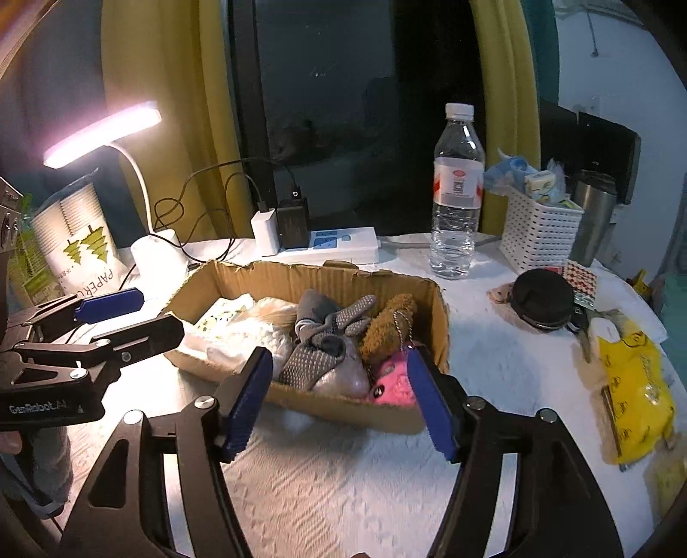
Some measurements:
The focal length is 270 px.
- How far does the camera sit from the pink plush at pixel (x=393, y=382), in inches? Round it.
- Somewhere near 7 in.
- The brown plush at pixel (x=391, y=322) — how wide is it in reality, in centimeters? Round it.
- Around 3 cm across.
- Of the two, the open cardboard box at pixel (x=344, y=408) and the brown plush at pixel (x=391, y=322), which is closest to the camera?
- Looks like the open cardboard box.
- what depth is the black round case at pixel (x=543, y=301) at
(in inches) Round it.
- The depth is 9 in.
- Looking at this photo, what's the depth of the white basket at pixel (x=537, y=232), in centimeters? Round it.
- About 27 cm from the camera.
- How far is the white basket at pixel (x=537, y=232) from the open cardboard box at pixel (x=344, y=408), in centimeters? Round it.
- 32 cm
